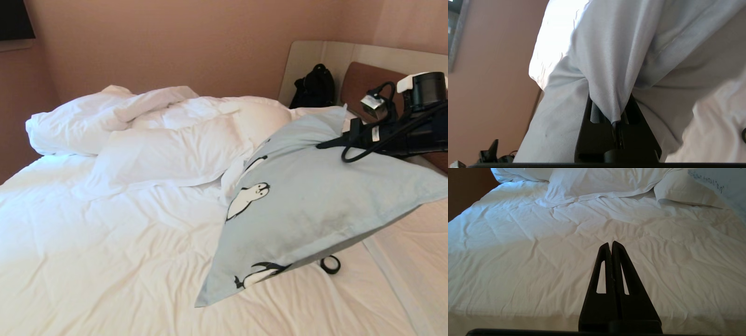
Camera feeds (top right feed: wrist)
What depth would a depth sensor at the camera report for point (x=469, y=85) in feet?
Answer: 5.4 ft.
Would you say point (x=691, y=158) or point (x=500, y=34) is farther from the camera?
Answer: Point (x=500, y=34).
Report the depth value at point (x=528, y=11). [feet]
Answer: 6.1 ft.
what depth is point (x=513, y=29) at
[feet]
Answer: 5.9 ft.
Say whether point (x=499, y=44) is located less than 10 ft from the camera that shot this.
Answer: Yes.
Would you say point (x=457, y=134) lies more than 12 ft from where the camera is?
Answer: No.
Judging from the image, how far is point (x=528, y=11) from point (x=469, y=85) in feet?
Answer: 3.6 ft.
